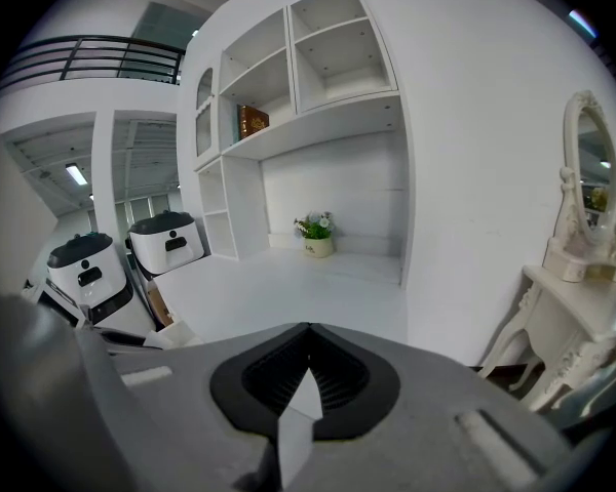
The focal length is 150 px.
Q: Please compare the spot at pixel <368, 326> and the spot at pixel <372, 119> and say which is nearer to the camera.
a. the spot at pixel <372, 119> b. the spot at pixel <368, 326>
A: b
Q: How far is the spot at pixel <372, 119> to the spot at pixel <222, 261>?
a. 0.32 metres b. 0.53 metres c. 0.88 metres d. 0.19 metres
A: c
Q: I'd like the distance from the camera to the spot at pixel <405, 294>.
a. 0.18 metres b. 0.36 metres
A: b
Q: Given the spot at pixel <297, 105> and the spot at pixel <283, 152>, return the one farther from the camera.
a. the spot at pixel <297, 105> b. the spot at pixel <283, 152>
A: b
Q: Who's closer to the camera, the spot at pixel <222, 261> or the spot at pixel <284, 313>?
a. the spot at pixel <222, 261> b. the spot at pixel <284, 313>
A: b
